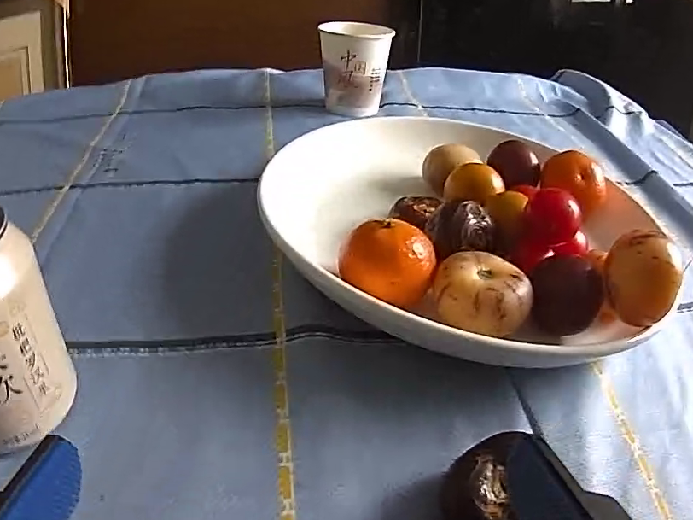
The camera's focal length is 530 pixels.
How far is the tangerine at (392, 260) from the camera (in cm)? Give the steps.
Physical span ≈ 4.2 cm
Endpoints: (348, 238), (431, 280)
Span in pixels = sqrt((431 - 348)^2 + (280 - 238)^2) = 93 px
Depth = focal length * physical span / span in pixels = 530 * 4.2 / 93 = 23.9 cm
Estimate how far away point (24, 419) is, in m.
0.18
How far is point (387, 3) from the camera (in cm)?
115.0
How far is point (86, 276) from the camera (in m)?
0.28
